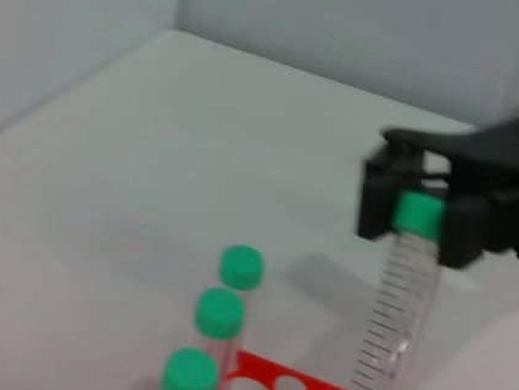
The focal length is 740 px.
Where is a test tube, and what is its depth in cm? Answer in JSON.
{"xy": [190, 377], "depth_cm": 27.7}
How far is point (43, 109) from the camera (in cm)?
64.9
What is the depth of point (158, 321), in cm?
45.8
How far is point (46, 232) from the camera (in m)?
0.51
